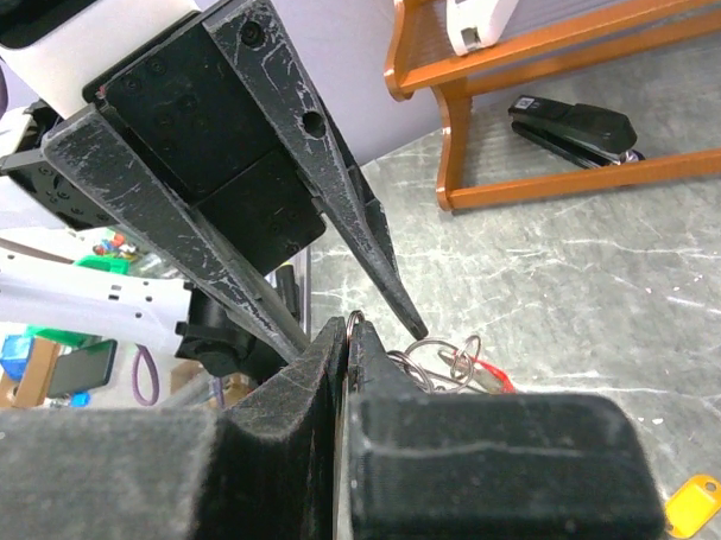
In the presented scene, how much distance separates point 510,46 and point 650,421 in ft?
1.04

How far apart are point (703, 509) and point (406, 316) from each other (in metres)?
0.30

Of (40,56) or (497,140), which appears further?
(497,140)

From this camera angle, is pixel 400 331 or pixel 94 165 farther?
pixel 400 331

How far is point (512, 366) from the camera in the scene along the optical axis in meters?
0.42

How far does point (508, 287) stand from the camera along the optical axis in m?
0.46

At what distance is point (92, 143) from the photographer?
0.14 meters

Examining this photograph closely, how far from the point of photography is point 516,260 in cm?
46.9

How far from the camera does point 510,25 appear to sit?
1.293 ft

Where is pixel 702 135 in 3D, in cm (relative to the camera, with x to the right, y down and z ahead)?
(31.8, -12.5, 42.3)

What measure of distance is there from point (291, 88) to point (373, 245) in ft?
0.19

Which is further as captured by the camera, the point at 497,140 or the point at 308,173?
the point at 497,140

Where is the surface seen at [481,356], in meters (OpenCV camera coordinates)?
(0.116, 0.083, 0.444)

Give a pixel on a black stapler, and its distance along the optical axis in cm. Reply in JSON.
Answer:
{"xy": [575, 126], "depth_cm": 43.0}

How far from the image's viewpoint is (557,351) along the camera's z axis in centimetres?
40.7

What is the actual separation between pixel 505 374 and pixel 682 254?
0.597 feet

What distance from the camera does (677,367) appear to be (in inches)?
13.94

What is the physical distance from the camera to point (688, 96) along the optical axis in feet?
1.47
